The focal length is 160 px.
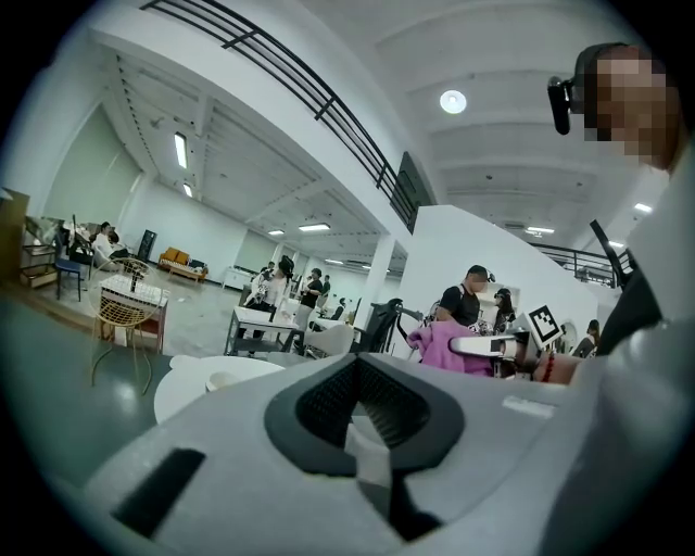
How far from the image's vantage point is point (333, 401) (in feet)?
0.267

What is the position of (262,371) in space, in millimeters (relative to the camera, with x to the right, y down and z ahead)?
(-364, 390, 553)

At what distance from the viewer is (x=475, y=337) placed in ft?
0.600

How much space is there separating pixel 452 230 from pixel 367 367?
355.8cm

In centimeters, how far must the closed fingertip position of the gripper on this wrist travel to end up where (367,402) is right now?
3.7

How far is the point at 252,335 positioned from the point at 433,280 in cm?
297.6

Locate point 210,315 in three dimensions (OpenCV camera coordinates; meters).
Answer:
(-2.673, 0.756, 2.449)

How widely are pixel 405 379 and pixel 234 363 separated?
29.01 inches

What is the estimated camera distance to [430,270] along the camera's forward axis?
2902 millimetres

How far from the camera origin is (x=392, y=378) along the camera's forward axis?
0.076 m

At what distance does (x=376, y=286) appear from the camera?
273.8cm

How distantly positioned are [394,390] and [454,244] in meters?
3.390

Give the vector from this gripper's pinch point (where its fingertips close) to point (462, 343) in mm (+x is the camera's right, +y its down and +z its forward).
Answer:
(136, 37, 74)

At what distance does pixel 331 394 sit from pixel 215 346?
2655mm

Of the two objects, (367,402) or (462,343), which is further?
(462,343)

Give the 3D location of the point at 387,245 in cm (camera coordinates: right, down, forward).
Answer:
(62.7, -53.8, 293.6)

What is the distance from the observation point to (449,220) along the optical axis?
300.9cm

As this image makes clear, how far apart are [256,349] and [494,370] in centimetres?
198.7

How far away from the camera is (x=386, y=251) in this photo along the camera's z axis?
290.2 centimetres

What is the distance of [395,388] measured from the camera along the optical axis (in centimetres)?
7.3

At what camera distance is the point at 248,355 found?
1.721 meters
